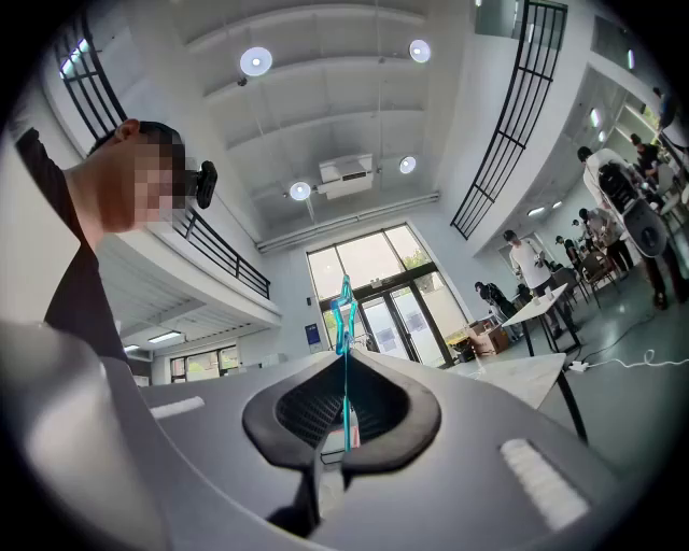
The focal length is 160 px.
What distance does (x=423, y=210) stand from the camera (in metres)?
5.164

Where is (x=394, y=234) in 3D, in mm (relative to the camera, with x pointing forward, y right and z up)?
(5231, 1585, 1204)

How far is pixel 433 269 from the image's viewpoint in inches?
172.91

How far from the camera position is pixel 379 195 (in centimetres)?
554.6

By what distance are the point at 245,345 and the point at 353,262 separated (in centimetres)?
372.3

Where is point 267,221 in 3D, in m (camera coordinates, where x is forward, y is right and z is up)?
(5.069, -2.683, 1.661)

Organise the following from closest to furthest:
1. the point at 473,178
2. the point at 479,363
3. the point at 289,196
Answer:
the point at 479,363 < the point at 473,178 < the point at 289,196

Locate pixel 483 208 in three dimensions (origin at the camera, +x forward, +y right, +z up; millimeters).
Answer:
(3393, 3611, 1636)

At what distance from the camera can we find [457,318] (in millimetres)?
3695

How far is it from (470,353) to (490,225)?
10.367ft

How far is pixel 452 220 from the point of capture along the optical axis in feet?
15.001

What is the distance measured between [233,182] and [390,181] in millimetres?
4969

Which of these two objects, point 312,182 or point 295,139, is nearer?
point 295,139

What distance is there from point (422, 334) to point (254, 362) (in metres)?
4.153

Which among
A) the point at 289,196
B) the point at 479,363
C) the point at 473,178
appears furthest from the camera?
the point at 289,196

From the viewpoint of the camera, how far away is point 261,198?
436.1 cm

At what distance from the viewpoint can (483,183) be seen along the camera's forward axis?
10.111 feet

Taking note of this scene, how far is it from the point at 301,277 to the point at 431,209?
4.855 m

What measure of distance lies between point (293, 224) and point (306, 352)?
3.921 meters

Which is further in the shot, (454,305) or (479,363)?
(454,305)

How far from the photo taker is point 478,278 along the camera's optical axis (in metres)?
3.811

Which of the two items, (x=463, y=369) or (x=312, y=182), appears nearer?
(x=463, y=369)

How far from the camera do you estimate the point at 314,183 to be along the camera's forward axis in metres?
4.614
